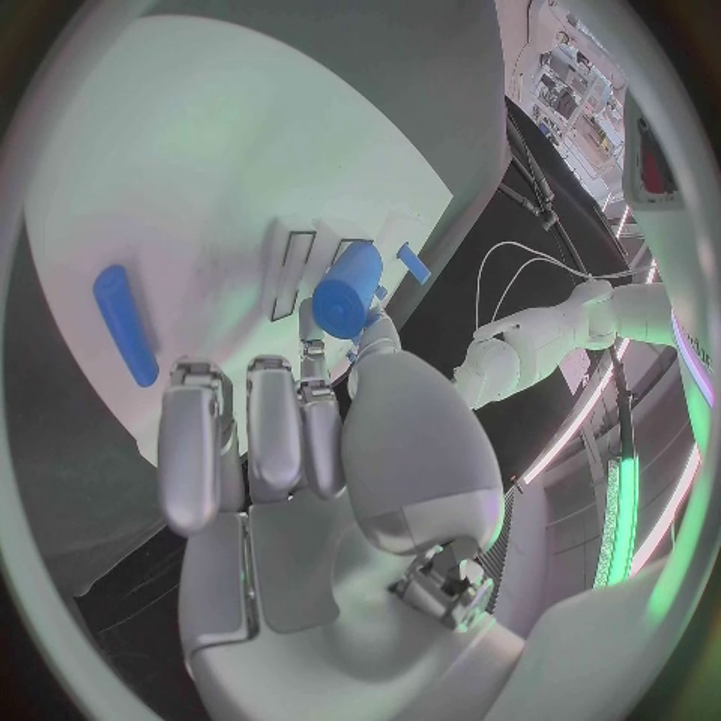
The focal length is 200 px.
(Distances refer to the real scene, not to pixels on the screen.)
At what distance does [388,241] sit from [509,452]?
3.995 feet

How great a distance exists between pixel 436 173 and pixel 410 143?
76mm

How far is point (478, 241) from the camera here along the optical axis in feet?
1.87

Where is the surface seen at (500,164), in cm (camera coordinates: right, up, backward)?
(34.8, 36.9, -31.8)

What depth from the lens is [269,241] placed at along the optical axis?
0.10 metres

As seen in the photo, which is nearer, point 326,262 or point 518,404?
point 326,262

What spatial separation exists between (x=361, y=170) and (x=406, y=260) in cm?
12.6

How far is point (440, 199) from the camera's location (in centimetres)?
22.2

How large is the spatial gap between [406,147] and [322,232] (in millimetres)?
89

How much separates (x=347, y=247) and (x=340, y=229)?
1.0 cm

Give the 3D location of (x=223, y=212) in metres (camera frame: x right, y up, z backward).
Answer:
(-0.054, 0.050, -0.067)

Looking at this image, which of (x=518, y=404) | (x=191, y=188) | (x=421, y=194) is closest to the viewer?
(x=191, y=188)

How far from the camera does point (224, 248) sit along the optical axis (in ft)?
0.26

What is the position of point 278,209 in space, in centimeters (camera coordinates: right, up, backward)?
(-3.7, 6.1, -8.8)

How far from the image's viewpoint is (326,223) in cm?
11.2

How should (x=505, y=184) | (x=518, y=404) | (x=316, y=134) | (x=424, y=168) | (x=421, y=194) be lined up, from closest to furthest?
(x=316, y=134) < (x=424, y=168) < (x=421, y=194) < (x=505, y=184) < (x=518, y=404)

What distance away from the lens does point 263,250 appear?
0.10 m

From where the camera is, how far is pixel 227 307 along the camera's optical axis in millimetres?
104

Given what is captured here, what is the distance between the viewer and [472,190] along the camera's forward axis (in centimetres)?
29.3

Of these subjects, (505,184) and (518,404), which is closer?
(505,184)

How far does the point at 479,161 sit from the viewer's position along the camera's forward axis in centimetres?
22.7

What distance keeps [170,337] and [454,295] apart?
0.77 meters
